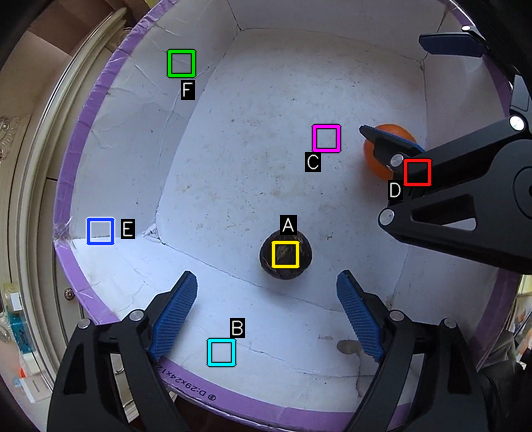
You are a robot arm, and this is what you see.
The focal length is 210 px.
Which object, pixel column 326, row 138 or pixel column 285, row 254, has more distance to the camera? pixel column 326, row 138
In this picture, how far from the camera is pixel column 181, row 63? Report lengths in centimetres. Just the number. 14.4
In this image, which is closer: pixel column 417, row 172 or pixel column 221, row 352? pixel column 417, row 172
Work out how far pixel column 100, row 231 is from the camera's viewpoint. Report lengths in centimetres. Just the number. 12.3
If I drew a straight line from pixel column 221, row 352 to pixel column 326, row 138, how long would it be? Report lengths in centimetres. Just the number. 17.3
